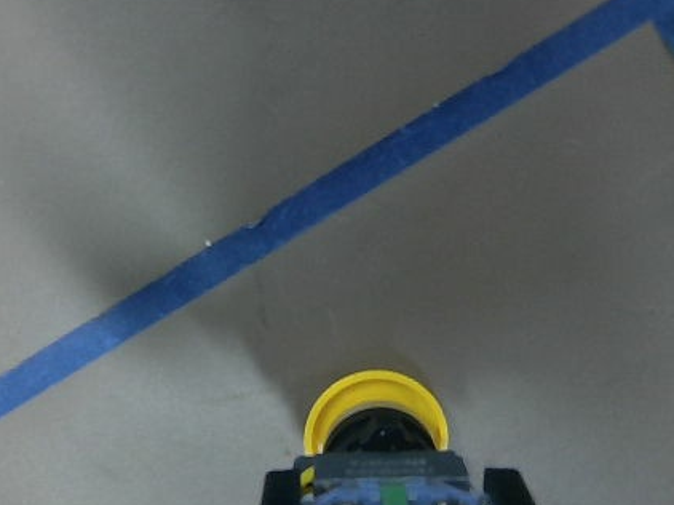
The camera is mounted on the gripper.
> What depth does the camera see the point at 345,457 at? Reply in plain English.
It's roughly 156 millimeters from the lens.
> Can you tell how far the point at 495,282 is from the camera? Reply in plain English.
I'd say 207 millimeters.
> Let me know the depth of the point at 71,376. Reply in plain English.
About 208 millimeters.
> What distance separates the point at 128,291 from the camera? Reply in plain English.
Maybe 204 millimeters.
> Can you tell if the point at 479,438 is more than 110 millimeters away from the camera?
Yes.
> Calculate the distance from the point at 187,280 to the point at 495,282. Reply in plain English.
Around 86 millimeters.
